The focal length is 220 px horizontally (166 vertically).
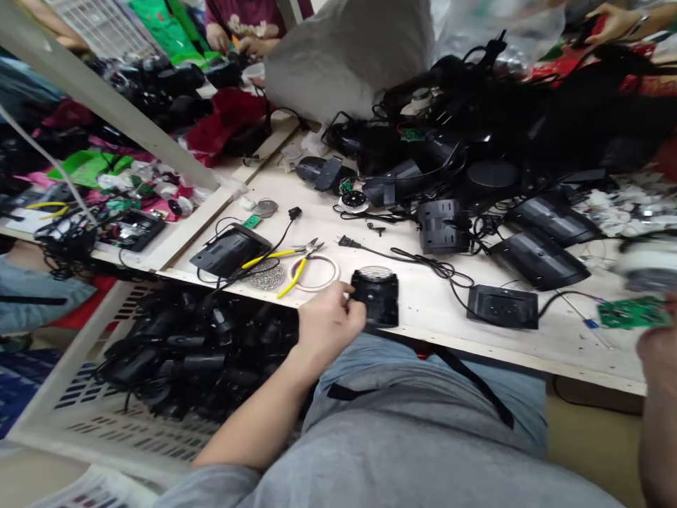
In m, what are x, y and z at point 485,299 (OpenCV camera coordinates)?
(0.213, 0.087, 0.300)

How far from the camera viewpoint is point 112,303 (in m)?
0.860

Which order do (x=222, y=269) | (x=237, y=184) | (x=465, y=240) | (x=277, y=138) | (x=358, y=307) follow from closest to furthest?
(x=358, y=307), (x=465, y=240), (x=222, y=269), (x=237, y=184), (x=277, y=138)

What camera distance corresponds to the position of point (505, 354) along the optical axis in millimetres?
286

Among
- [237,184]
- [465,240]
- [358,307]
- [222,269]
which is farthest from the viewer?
[237,184]

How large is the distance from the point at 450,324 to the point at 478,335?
0.041 metres

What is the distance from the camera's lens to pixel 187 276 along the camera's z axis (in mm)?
466

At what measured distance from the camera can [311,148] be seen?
1.871ft

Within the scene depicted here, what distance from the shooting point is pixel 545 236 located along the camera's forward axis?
29.3cm

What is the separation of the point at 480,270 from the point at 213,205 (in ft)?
1.895

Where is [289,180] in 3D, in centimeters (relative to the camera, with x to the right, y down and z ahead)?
(-11.6, -23.5, 54.6)

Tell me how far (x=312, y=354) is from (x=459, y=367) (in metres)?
0.325

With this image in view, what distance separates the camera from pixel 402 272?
14.96 inches

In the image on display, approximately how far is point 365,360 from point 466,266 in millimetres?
306

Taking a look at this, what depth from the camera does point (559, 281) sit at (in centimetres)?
26.8

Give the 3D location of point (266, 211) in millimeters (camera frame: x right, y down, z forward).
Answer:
(-152, -121, 488)

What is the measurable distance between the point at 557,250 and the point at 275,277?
17.35 inches

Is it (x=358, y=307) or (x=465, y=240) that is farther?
(x=465, y=240)

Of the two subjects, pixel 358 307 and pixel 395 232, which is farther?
pixel 395 232

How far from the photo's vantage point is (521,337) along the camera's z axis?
0.297 m

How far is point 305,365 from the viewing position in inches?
10.24

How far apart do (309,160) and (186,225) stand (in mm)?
328
